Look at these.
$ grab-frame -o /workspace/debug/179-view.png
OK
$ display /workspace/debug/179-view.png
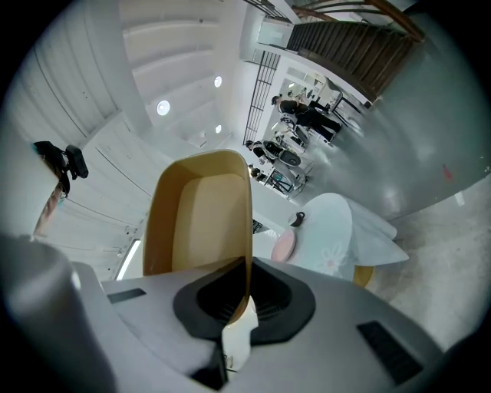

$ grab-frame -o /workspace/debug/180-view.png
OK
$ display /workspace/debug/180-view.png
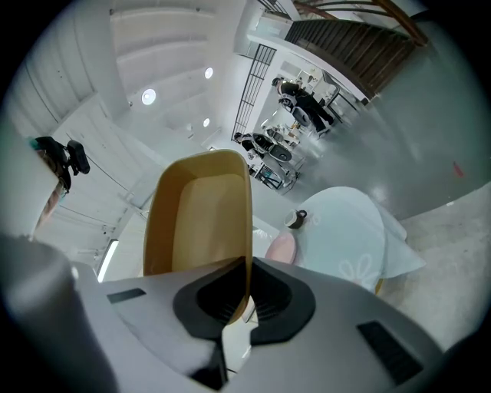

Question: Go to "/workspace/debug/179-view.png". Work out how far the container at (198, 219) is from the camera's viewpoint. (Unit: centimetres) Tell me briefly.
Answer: Close to 14.7 cm.

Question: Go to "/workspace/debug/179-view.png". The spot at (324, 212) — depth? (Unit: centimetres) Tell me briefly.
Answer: Roughly 53.4 cm from the viewpoint.

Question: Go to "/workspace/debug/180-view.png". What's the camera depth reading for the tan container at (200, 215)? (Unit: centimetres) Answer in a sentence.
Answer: It's about 14.9 cm away.

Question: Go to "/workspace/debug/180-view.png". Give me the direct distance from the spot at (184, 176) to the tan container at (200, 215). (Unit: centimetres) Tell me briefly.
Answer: Roughly 6.5 cm in a straight line.

